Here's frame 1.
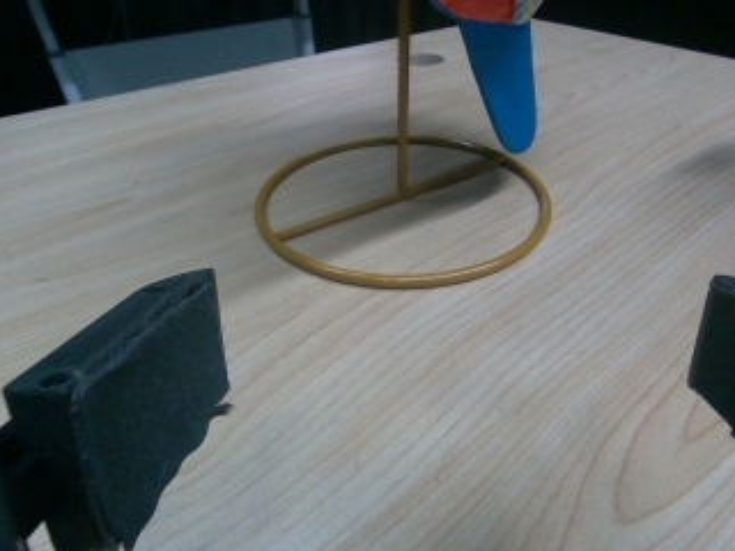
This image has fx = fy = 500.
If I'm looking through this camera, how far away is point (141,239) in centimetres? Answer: 25.9 cm
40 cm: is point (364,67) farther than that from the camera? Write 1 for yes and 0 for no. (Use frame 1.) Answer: 1
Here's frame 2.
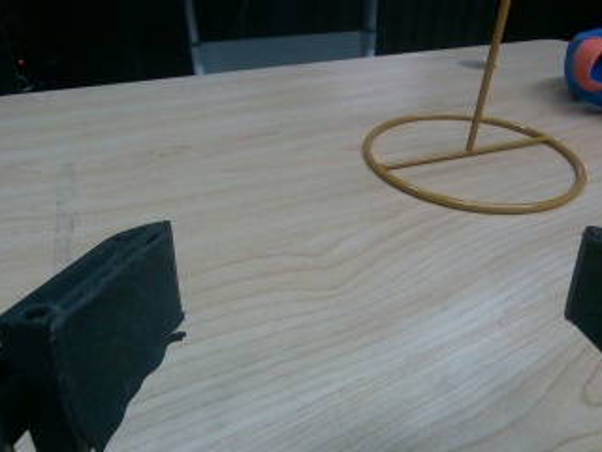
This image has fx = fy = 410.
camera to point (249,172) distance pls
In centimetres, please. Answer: 28.9 cm
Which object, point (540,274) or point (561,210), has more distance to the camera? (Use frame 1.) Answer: Point (561,210)
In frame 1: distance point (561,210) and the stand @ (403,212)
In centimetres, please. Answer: 8.6 cm
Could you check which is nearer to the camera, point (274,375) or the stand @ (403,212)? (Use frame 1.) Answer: Point (274,375)
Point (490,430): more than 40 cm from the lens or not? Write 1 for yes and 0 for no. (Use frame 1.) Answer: 0
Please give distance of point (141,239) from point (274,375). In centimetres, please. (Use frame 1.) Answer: 12.3 cm
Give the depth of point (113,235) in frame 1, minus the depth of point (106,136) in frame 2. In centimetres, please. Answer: -8.4 cm
